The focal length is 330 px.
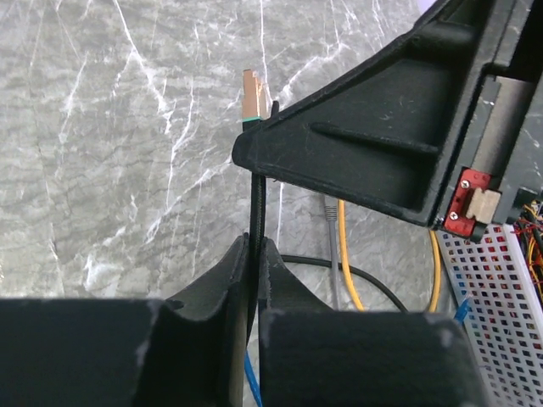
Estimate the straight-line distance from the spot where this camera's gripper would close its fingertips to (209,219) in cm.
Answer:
13.0

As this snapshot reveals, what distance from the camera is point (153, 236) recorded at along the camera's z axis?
0.799 feet

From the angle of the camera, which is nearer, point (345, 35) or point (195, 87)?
point (195, 87)

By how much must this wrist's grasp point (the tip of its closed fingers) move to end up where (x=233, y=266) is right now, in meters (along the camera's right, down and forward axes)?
(-0.006, 0.002, -0.043)

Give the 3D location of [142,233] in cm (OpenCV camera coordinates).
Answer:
(-9.2, 2.0, 24.0)

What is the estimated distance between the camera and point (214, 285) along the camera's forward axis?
0.090 metres

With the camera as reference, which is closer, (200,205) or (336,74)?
(200,205)

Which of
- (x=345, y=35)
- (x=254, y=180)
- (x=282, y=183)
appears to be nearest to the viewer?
(x=254, y=180)

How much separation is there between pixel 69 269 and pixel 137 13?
0.712ft

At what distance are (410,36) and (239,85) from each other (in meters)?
0.234

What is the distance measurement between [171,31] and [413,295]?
0.380 meters

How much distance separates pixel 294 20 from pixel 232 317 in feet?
1.320

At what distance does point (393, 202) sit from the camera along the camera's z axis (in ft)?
0.385

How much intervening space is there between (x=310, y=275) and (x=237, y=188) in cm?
10.6

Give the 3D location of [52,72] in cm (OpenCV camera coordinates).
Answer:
(-15.4, -9.4, 23.2)

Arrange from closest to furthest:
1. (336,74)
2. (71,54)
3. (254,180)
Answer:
(254,180) → (71,54) → (336,74)

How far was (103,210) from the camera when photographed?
23.0 centimetres

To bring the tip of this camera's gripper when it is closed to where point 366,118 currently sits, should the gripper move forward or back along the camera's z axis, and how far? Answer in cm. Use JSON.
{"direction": "back", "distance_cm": 2.8}

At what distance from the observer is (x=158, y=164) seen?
0.259 metres

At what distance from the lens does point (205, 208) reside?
0.272 meters

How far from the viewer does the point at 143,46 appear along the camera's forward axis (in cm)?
27.6

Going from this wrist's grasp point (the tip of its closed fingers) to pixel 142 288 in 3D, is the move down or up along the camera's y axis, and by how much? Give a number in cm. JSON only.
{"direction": "down", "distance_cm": 4.0}

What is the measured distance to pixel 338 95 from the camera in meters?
0.125

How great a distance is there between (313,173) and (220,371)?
0.083m

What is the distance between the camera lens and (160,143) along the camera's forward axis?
26.4cm

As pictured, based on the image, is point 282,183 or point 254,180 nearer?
point 254,180

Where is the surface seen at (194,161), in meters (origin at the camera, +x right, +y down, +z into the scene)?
(-0.063, -0.037, 0.277)
